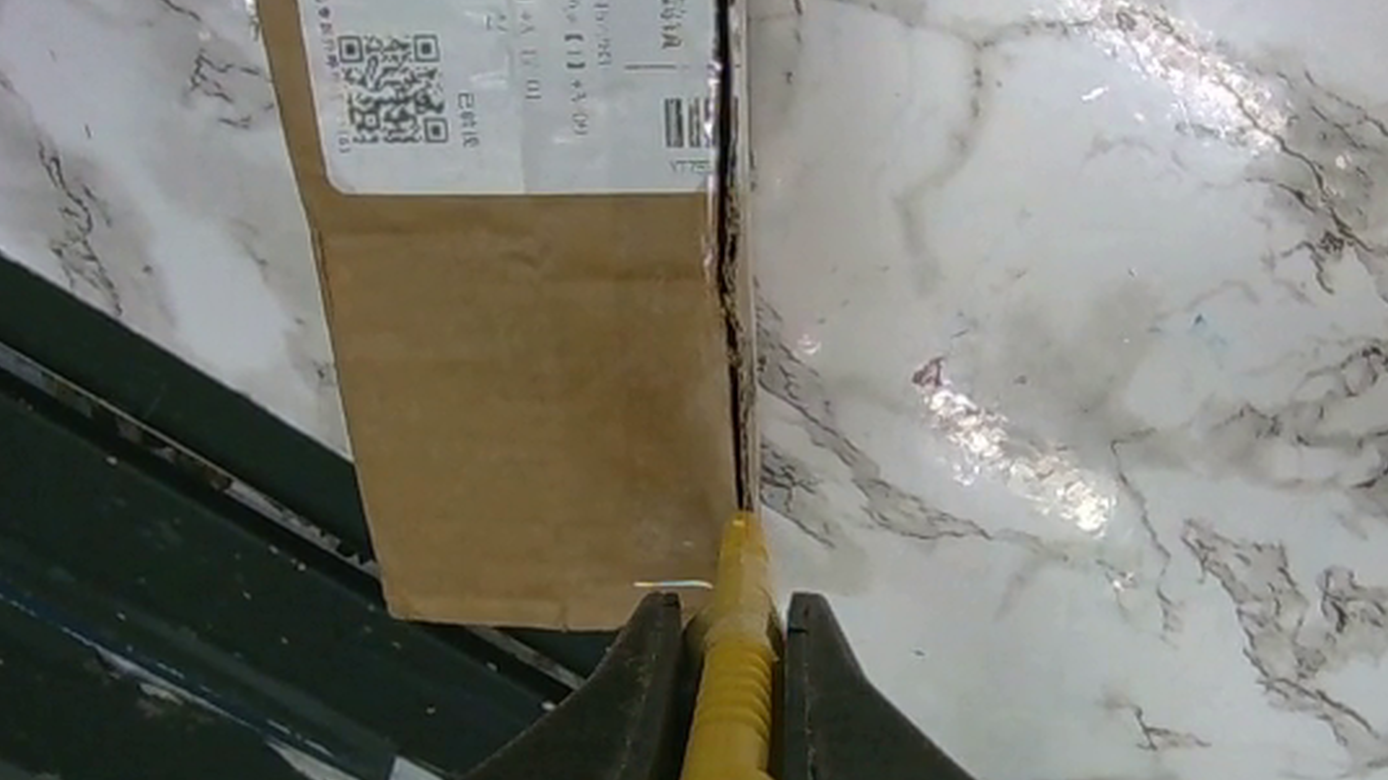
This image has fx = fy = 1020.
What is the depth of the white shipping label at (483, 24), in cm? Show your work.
Actual size ≈ 6.3 cm
Endpoints: (301, 24), (716, 24)
Size in pixels = 716 - 301 = 415 px
Depth = focal length * actual size / size in pixels = 1020 * 6.3 / 415 = 15.5 cm
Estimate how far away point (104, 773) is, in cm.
32.0
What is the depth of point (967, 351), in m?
0.25
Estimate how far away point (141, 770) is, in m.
0.32
